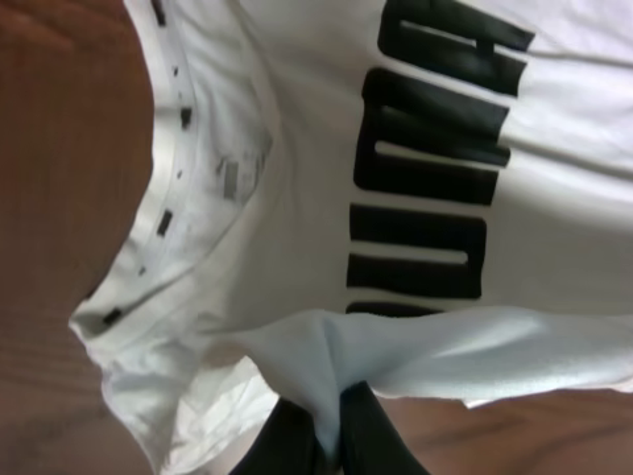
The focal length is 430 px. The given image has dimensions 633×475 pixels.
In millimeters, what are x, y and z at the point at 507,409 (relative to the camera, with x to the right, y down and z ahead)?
(123, 111, 271)

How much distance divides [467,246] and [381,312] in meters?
0.064

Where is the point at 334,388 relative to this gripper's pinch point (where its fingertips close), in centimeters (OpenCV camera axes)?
(0.2, -0.5, -1.4)

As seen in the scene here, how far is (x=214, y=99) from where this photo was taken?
0.223 meters

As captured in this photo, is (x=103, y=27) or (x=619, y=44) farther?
(x=619, y=44)

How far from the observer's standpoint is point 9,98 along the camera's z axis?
21.4cm

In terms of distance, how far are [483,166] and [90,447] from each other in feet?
0.897

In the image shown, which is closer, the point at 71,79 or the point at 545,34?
the point at 71,79

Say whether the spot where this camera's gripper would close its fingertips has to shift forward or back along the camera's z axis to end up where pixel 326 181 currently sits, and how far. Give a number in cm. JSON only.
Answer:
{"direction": "forward", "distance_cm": 13.9}

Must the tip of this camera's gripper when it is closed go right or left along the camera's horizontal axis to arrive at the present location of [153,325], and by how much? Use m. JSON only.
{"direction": "left", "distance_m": 0.088}

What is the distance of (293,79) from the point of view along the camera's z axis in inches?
8.90

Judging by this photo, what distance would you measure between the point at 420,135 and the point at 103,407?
23.2 cm

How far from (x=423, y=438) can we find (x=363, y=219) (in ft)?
0.476

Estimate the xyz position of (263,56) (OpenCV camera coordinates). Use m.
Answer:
(-0.028, -0.094, 0.223)

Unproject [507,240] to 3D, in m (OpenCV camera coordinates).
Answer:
(0.114, 0.002, 0.253)

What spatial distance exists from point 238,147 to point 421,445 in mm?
212

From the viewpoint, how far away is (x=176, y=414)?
235 mm

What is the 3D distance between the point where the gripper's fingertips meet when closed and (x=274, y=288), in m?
0.147

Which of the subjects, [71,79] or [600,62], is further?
[600,62]

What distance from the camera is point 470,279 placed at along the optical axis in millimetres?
252

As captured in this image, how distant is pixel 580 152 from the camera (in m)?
0.250

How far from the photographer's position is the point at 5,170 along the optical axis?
0.715ft

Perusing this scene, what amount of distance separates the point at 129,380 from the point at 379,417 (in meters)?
0.200

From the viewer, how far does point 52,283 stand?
0.745 ft

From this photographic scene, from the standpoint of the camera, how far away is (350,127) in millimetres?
232
